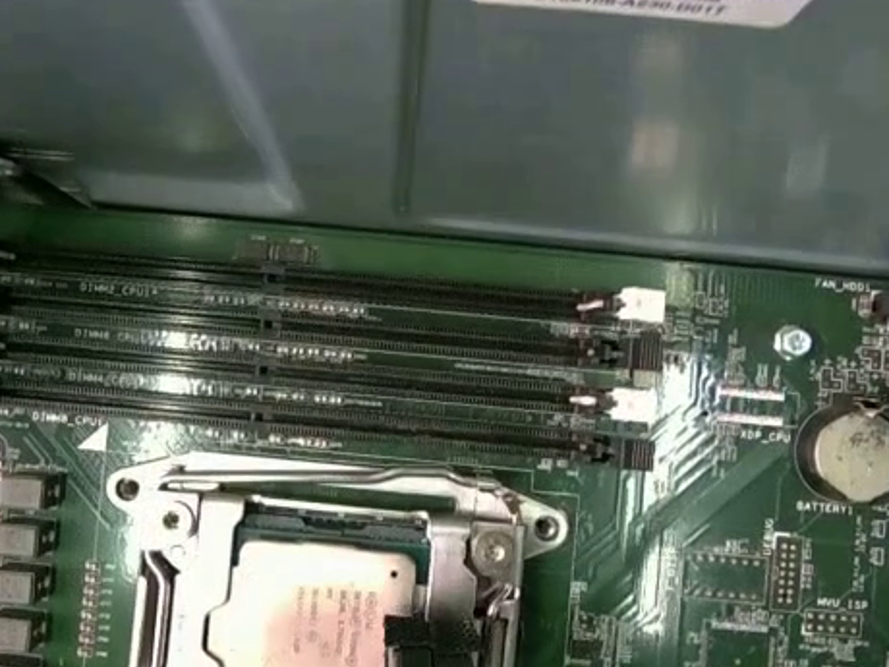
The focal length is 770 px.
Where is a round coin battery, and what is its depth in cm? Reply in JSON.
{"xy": [849, 447], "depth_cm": 16.5}
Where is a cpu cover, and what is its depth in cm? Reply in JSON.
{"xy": [211, 563], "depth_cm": 16.4}
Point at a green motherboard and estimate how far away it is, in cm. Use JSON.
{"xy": [714, 654], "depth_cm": 16.9}
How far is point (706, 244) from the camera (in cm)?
16.5
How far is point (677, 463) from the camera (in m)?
0.171
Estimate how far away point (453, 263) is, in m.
0.172
